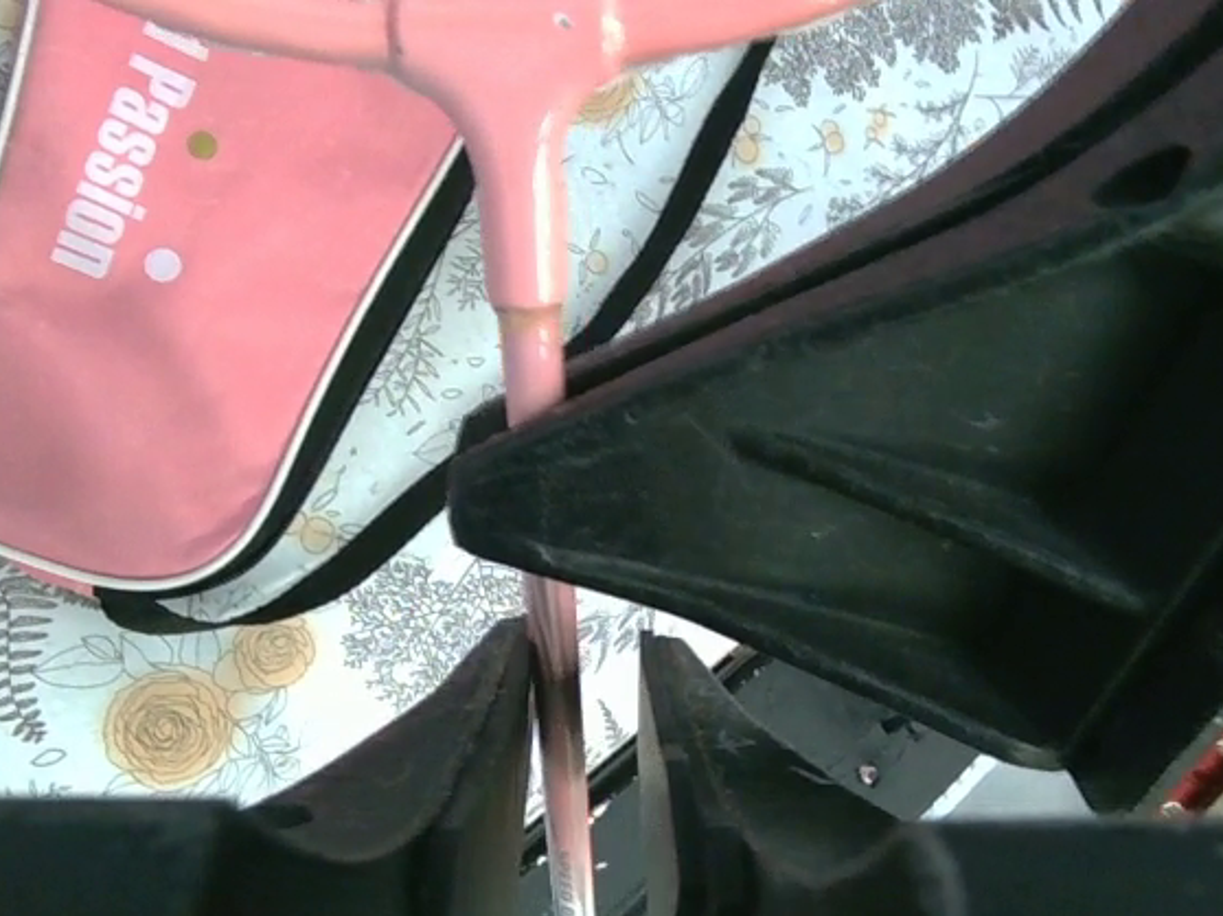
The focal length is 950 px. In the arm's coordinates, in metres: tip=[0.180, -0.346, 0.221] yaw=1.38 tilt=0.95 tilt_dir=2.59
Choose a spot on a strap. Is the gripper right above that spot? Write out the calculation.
Strap: at (141, 614)
Where the gripper would land: (339, 584)
Offset right in the image: about -0.063 m
Offset up in the image: about -0.007 m
Image right, in the arm's axes = (cos(yaw), sin(yaw)) = (cos(1.38), sin(1.38)) = (0.190, 0.982)
Image up, in the arm's axes = (-sin(yaw), cos(yaw)) = (-0.982, 0.190)
Move = offset right * image right + offset up * image up = -0.063 * (0.190, 0.982) + (-0.007) * (-0.982, 0.190) = (-0.005, -0.063) m
Goal = tip + move = (0.180, -0.346) + (-0.005, -0.063) = (0.175, -0.409) m
Length of the move = sqrt((-0.005)^2 + (-0.063)^2) = 0.063 m
Lined up (within 0.02 m)? 0.063 >= 0.02, so no
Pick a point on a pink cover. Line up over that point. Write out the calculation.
Pink cover: at (211, 180)
Where the gripper would land: (339, 584)
Offset right in the image: about -0.044 m
Offset up in the image: about 0.125 m
Image right, in the arm's axes = (cos(yaw), sin(yaw)) = (cos(1.38), sin(1.38)) = (0.190, 0.982)
Image up, in the arm's axes = (-sin(yaw), cos(yaw)) = (-0.982, 0.190)
Move = offset right * image right + offset up * image up = -0.044 * (0.190, 0.982) + 0.125 * (-0.982, 0.190) = (-0.131, -0.019) m
Goal = tip + move = (0.180, -0.346) + (-0.131, -0.019) = (0.049, -0.365) m
Length of the move = sqrt((-0.131)^2 + (-0.019)^2) = 0.132 m
Lined up already (within 0.02 m)? 0.132 >= 0.02, so no
